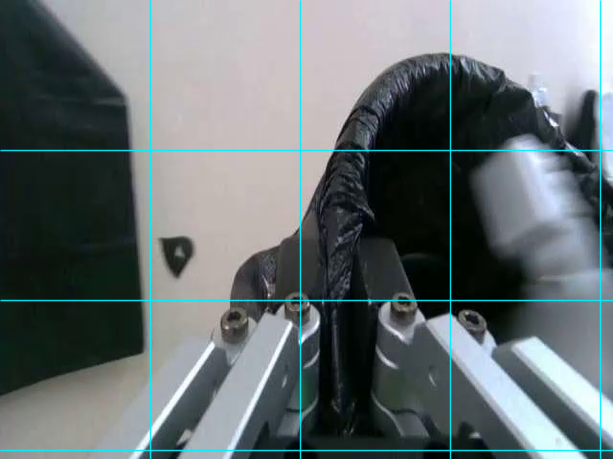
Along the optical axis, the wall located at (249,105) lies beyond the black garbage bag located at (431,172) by 297 mm.
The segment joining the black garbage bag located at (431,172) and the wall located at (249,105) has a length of 356 mm.
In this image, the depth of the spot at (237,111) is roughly 461 mm.
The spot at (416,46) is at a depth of 704 mm.
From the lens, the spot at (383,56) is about 649 mm away.
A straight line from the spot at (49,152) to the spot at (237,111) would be 230 mm long.
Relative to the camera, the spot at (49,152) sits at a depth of 313 mm.
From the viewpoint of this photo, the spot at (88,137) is 333 mm away.
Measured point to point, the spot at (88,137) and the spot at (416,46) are 659 mm apart.
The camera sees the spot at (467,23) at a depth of 812 mm.
